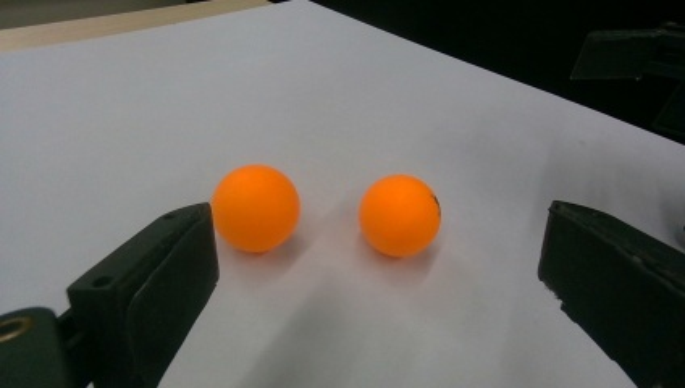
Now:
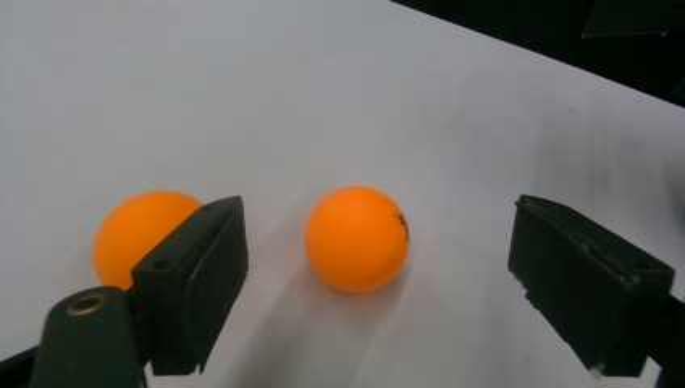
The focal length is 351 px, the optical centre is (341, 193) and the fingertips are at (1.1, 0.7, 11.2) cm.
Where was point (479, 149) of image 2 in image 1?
[497, 165]
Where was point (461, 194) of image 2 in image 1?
[482, 198]
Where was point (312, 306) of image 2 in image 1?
[361, 268]
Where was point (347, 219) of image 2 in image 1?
[395, 196]
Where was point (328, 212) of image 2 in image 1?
[380, 191]
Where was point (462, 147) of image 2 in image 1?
[483, 163]
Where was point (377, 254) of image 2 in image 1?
[415, 226]
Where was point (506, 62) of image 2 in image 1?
[517, 96]
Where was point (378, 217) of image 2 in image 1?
[418, 197]
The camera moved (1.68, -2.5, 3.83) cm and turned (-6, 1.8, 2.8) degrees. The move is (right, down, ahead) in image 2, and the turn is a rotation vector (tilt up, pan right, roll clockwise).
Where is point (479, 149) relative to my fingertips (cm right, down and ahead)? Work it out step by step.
Same point in image 1: (497, 165)
Lens distortion: small
Without the rotation = (497, 165) rotated by (6, -1.8, -2.8) degrees = (484, 121)
Disparity in y = 121 − 149 = -28 px
Pixels from centre = 121 − 193 = -72 px
Depth = (focal length × move down − pixels from centre × move ahead) / disparity = (351 × (-2.5) − (-72) × 3.83) / (-28) = (-877.5 − (-275.76)) / (-28) = -601.74 / (-28) = 21.5 cm
Right of the camera = (x − centre x) × depth / focal length = (479 − 341) × 21.5 / 351 = 8.5 cm
Down from the camera = (y − centre y) × depth / focal length = (149 − 193) × 21.5 / 351 = -2.7 cm
Offset = (right, down, depth) − fingertips = (8.5, -2.7, 21.5) − (1.1, 0.7, 11.2) = (7.4, -3.4, 10.3) cm
Would the fingertips close on that exact spot? no
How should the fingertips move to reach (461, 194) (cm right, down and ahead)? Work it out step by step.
Same point in image 1: (482, 198)
Lens distortion: small
Without the rotation = (482, 198) rotated by (6, -1.8, -2.8) degrees = (469, 155)
Disparity in y = 155 − 194 = -39 px
Pixels from centre = 155 − 193 = -38 px
Depth = (focal length × move down − pixels from centre × move ahead) / disparity = (351 × (-2.5) − (-38) × 3.83) / (-39) = (-877.5 − (-145.54)) / (-39) = -731.96 / (-39) = 18.8 cm
Right of the camera = (x − centre x) × depth / focal length = (461 − 341) × 18.8 / 351 = 6.4 cm
Down from the camera = (y − centre y) × depth / focal length = (194 − 193) × 18.8 / 351 = 0.1 cm
Offset = (right, down, depth) − fingertips = (6.4, 0.1, 18.8) − (1.1, 0.7, 11.2) = (5.3, -0.6, 7.6) cm
Would the fingertips close on that exact spot? no
